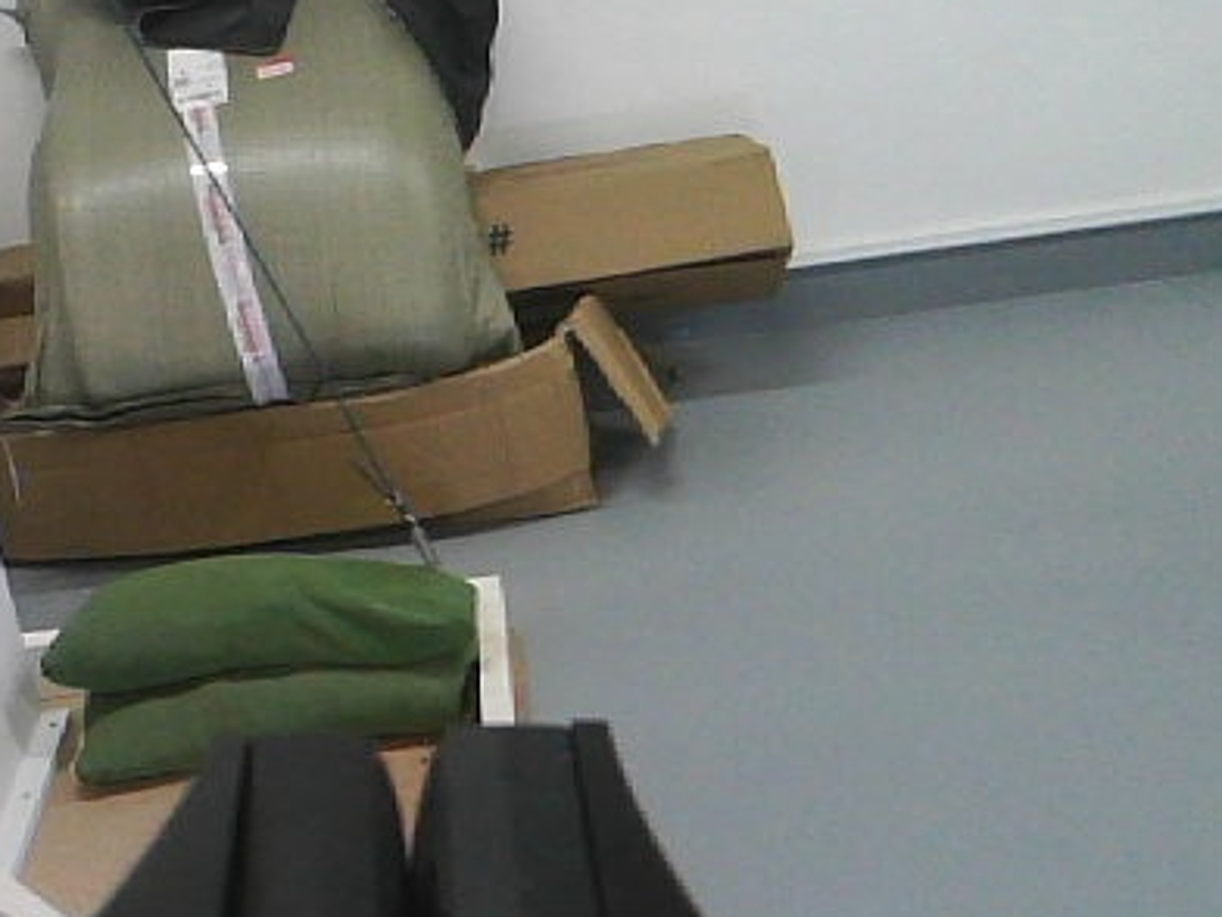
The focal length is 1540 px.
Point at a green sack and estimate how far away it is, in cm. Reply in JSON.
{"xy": [241, 612], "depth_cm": 162.6}
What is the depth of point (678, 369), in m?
2.507
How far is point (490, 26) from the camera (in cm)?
218.1
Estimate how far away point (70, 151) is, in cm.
198.5
